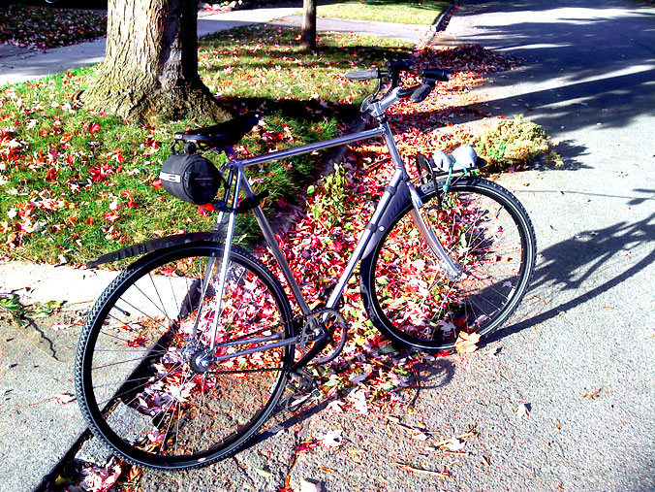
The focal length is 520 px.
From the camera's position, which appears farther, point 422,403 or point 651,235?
point 651,235

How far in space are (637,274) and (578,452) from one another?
80.4 inches

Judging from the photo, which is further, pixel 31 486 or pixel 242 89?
pixel 242 89

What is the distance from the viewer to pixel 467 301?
3.62m

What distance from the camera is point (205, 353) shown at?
2.42m

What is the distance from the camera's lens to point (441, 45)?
13.8 m

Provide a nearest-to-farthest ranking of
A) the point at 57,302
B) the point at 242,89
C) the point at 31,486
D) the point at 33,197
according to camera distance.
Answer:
the point at 31,486 < the point at 57,302 < the point at 33,197 < the point at 242,89

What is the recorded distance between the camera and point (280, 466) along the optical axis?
2484 mm

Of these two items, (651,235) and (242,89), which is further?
(242,89)

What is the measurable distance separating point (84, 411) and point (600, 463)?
7.83 feet

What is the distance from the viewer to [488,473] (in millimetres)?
2463

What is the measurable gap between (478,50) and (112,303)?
1243cm

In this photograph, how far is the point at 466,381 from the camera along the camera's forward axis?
3.04 meters

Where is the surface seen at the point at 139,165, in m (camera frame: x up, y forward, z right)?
(0.73, 4.73, -1.72)

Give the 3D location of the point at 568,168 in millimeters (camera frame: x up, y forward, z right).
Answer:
(886, 5922, 2753)

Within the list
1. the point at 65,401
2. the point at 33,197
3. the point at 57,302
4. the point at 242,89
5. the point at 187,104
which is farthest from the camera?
the point at 242,89

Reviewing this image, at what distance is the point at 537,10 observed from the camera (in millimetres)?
22453

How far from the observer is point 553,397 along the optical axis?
9.59 ft

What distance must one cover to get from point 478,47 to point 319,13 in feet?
24.8

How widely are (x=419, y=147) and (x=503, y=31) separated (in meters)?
12.5

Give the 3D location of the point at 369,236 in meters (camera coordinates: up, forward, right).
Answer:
(0.05, 2.80, 0.23)

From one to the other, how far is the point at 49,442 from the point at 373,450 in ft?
5.01

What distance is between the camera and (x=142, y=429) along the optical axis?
2.58 m
